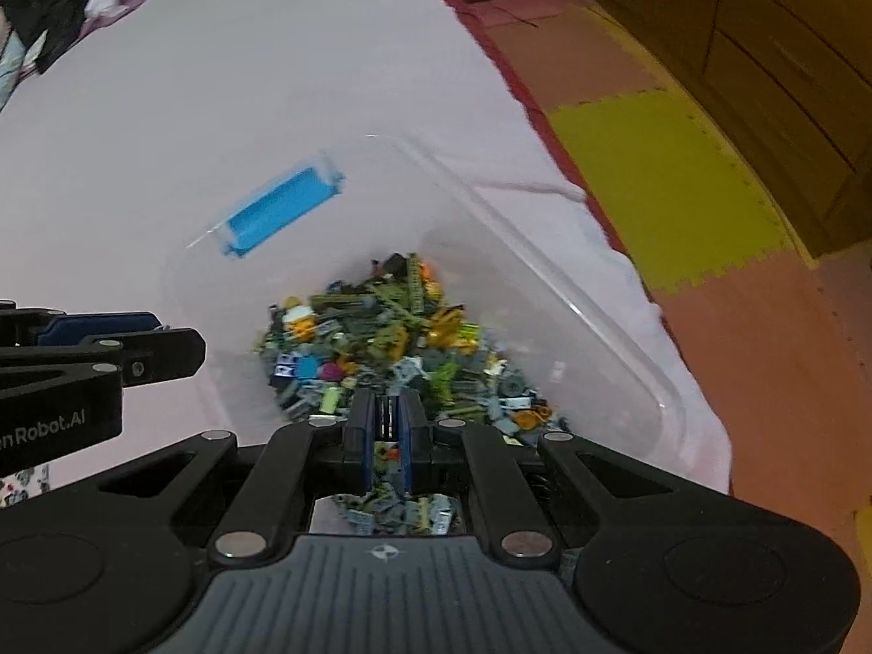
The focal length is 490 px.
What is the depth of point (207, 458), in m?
0.078
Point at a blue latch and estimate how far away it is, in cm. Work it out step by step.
Location: (280, 209)
Endpoints: (226, 243), (323, 179)
Size in pixels = sqrt((323 - 226)^2 + (243 - 179)^2) = 116 px
Physical size: about 8.2 cm
Distance from the camera = focal length * physical size / size in pixels = 490 * 8.2 / 116 = 34.6 cm
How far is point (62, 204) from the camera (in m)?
0.596
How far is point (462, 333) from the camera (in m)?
0.348
